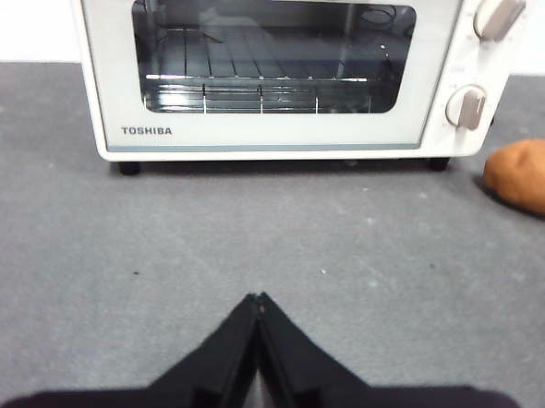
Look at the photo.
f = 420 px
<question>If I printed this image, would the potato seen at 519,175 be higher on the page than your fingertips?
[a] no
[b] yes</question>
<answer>b</answer>
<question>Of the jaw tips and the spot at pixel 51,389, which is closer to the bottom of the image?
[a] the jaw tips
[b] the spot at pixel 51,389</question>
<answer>b</answer>
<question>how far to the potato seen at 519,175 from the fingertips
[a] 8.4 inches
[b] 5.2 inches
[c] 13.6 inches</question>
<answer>c</answer>
